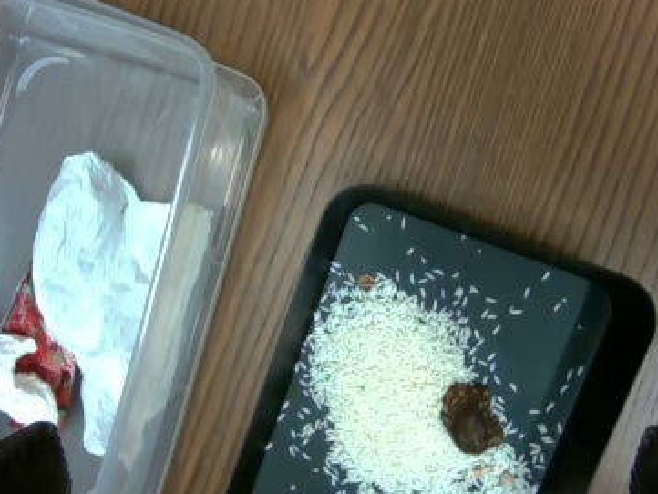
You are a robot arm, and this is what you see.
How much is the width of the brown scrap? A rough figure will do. About 3 cm
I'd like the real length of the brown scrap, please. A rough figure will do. About 4 cm
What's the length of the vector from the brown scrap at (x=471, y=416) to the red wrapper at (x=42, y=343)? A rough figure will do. About 27 cm
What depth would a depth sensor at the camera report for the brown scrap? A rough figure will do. About 36 cm
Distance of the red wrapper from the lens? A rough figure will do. About 36 cm
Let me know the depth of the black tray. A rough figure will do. About 35 cm
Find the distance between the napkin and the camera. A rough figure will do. About 35 cm
